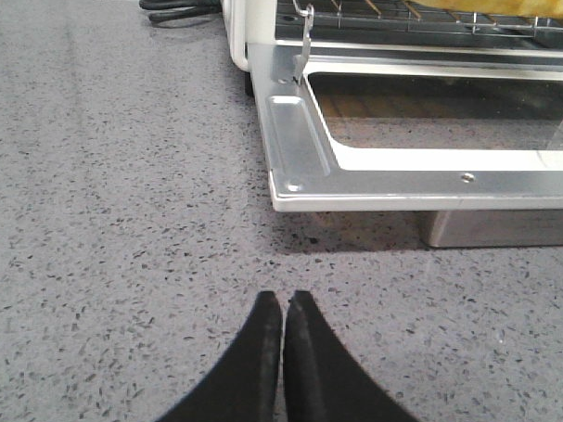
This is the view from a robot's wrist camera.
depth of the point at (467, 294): 0.187m
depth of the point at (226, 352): 0.084m
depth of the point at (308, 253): 0.201m
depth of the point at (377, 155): 0.202m
